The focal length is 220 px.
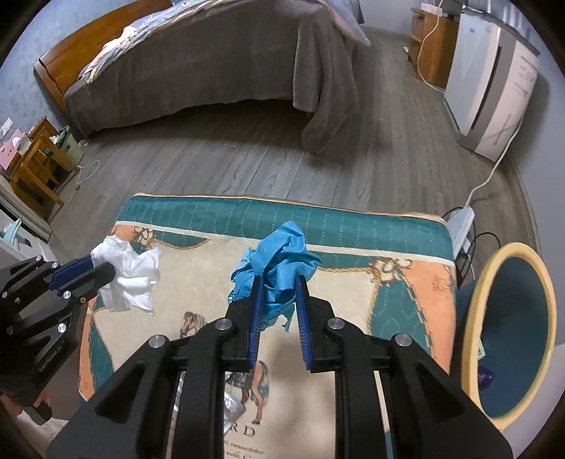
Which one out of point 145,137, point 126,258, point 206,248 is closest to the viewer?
point 126,258

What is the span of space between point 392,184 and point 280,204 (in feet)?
1.403

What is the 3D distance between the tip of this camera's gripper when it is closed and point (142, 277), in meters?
0.101

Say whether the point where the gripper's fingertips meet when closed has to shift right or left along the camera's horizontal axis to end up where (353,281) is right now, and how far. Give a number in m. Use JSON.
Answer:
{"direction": "right", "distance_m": 0.075}

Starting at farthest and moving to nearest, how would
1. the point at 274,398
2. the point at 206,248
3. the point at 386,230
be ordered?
the point at 206,248 → the point at 386,230 → the point at 274,398

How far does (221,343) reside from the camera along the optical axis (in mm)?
66

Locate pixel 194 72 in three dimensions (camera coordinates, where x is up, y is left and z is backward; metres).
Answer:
(0.526, 0.283, -0.536)

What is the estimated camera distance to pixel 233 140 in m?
0.708

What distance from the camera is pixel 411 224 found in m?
0.224

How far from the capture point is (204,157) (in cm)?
68.8

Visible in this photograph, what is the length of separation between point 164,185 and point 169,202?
44.7 centimetres

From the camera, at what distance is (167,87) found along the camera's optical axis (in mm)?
612

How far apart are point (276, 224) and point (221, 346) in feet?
0.620

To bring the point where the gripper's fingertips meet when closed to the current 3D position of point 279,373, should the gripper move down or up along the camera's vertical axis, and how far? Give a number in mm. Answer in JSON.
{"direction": "down", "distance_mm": 106}

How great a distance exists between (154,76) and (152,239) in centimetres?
74.4

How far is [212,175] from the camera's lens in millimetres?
640

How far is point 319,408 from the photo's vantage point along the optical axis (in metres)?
0.158

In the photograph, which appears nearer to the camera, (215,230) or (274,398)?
(274,398)

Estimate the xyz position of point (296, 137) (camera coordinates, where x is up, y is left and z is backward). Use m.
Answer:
(0.309, -0.057, -0.672)

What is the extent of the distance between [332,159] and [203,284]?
0.522 metres

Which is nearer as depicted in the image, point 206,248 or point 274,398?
point 274,398

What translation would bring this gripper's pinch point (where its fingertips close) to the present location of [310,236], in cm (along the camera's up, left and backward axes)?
(3.1, -3.3, -10.6)

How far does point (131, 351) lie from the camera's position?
8.04 inches

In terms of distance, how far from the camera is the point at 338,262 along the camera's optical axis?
221mm

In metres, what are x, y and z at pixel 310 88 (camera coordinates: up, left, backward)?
(0.358, -0.079, -0.457)

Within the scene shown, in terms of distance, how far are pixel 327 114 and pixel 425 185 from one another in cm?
35.3
